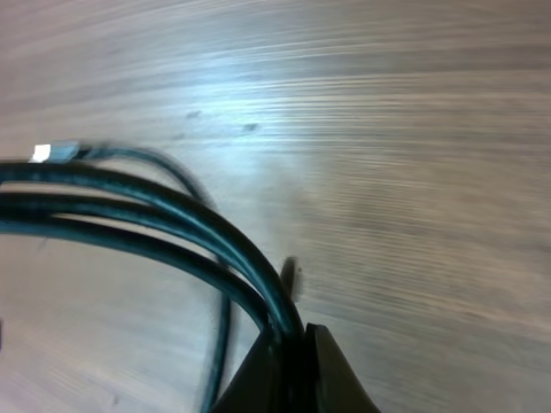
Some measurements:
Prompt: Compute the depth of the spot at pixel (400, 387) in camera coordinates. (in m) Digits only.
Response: 0.251

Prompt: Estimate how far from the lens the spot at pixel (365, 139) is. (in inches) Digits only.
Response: 9.6

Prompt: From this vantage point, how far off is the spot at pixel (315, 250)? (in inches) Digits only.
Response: 10.6

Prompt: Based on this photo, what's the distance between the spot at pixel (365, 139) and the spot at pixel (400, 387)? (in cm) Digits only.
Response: 17.2

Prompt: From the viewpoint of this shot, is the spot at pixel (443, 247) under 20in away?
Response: Yep.

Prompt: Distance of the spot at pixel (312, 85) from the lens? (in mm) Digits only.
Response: 257

